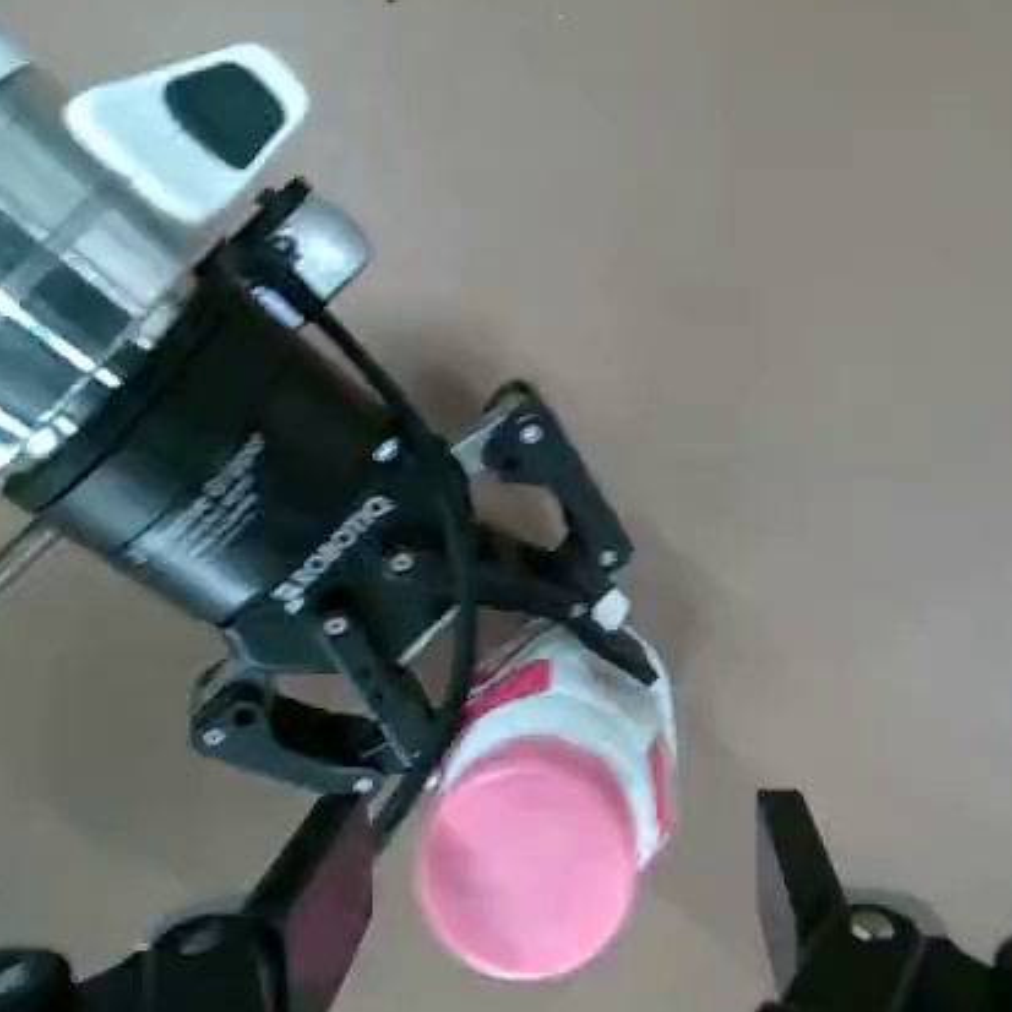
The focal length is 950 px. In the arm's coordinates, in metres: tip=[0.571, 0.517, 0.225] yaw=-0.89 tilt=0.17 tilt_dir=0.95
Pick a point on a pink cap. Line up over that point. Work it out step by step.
Pink cap: pixel (532, 856)
Going straight down, the gripper lands at: (569, 819)
Gap right in the picture ≈ -0.005 m
Gap up in the picture ≈ -0.003 m
Picture right, in the arm's axes = (cos(yaw), sin(yaw)) = (cos(-0.89), sin(-0.89)) = (0.629, -0.777)
Picture up, in the arm's axes = (-sin(yaw), cos(yaw)) = (0.777, 0.629)
Move = gap right × picture right + gap up × picture up = -0.005 × (0.629, -0.777) + (-0.003) × (0.777, 0.629) = (-0.005, 0.002) m
Target = tip + move = (0.571, 0.517) + (-0.005, 0.002) = (0.566, 0.519) m
Length of the move = √((-0.005)² + 0.002²) = 0.005 m
Lined up to begin with (within 0.02 m)? 0.005 < 0.02, so yes
